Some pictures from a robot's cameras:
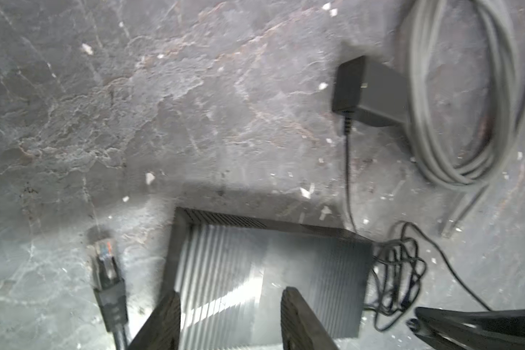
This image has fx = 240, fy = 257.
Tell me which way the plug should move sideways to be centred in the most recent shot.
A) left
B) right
A) left
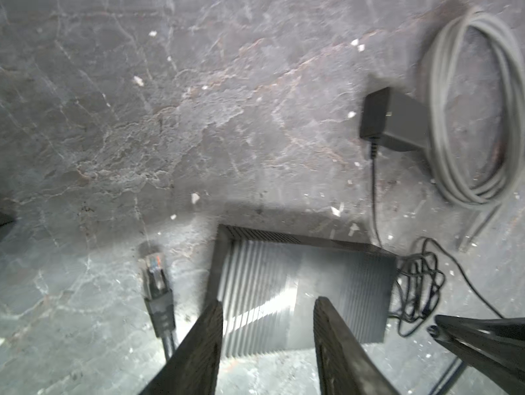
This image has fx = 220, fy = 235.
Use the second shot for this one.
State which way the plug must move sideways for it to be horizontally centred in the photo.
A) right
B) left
B) left
